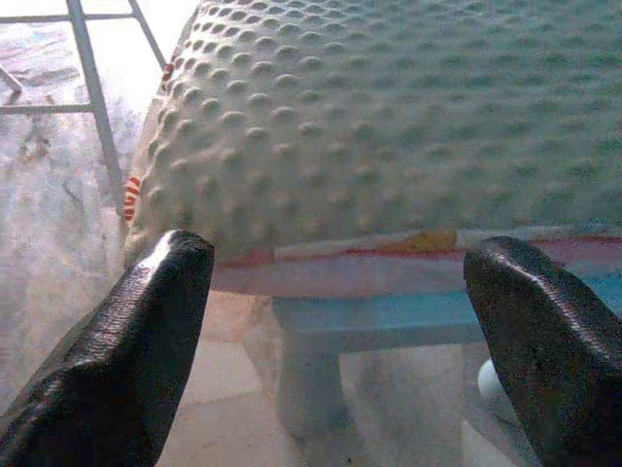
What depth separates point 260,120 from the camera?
0.608 ft

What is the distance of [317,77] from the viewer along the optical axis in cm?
19.8

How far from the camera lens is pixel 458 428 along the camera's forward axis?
0.491m

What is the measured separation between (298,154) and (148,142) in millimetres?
86

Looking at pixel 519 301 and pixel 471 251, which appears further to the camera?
pixel 471 251

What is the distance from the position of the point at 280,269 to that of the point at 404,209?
0.071 metres

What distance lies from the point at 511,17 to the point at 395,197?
13.8cm

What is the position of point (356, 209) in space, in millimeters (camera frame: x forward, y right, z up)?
(181, 19, 12)

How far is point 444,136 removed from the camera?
18.4 cm

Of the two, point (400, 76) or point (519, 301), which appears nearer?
point (519, 301)

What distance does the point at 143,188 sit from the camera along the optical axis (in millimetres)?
181

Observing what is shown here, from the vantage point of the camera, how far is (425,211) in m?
0.182

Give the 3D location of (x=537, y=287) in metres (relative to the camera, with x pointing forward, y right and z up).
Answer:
(0.073, 0.041, -0.009)

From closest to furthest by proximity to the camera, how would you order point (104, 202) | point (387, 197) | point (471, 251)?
1. point (471, 251)
2. point (387, 197)
3. point (104, 202)

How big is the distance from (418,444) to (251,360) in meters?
0.239

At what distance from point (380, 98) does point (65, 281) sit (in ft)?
2.139

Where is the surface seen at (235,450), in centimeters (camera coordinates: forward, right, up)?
(48.6, -9.7, -26.4)

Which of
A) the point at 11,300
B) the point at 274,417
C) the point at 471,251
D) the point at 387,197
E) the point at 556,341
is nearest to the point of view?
the point at 556,341

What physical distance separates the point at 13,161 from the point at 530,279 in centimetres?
100.5

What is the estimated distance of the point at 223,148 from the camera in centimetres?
18.0

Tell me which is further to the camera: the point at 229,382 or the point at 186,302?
the point at 229,382

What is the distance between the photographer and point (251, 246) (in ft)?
0.609

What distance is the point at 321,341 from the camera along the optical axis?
276mm
